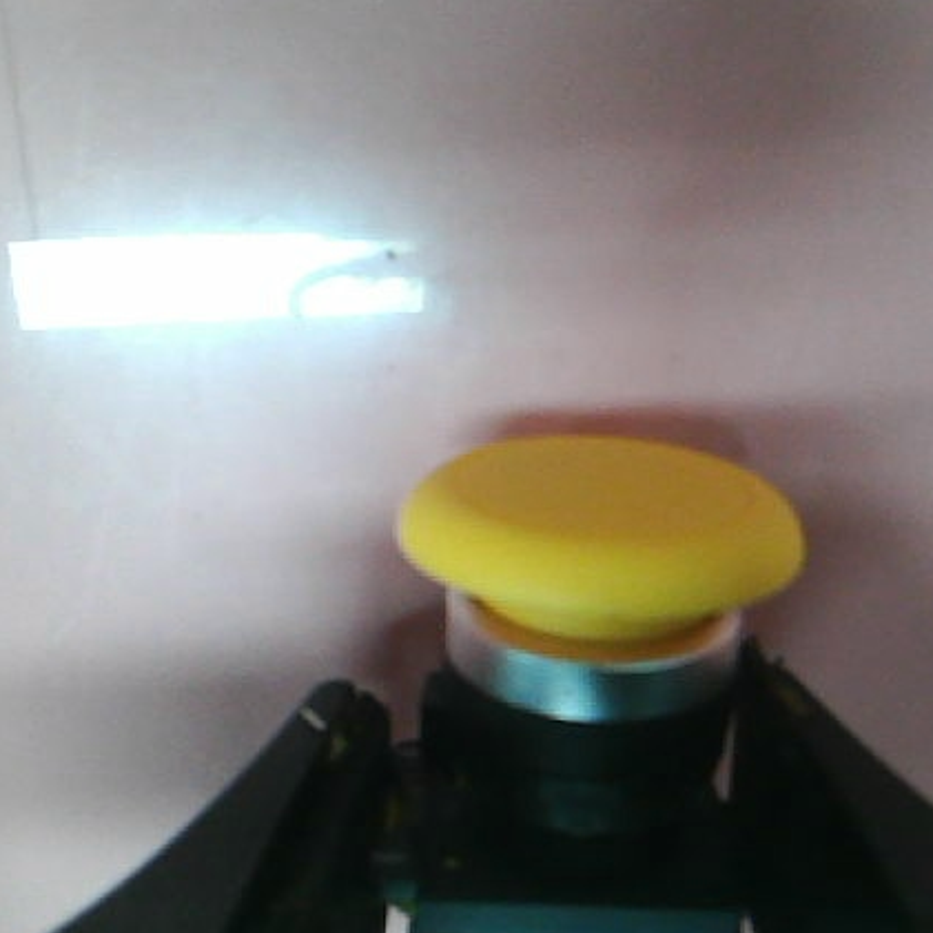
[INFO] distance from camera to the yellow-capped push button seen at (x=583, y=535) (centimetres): 10
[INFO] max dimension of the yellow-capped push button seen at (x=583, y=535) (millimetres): 39
